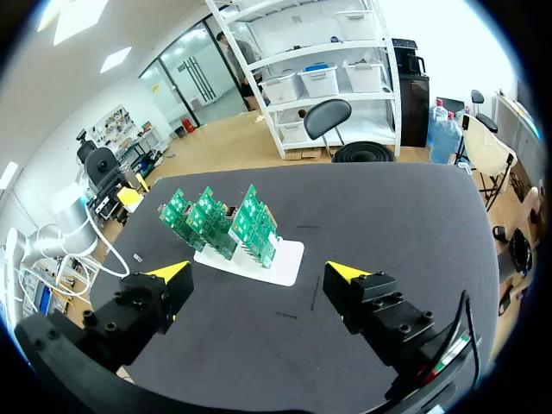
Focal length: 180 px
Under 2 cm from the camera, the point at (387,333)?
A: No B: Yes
A
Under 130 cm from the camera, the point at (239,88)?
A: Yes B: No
B
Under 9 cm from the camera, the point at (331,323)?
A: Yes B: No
B
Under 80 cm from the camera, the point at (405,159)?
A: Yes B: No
B
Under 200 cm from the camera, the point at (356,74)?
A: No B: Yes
B
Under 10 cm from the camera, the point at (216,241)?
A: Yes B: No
B
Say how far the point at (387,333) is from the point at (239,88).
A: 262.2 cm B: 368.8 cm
B
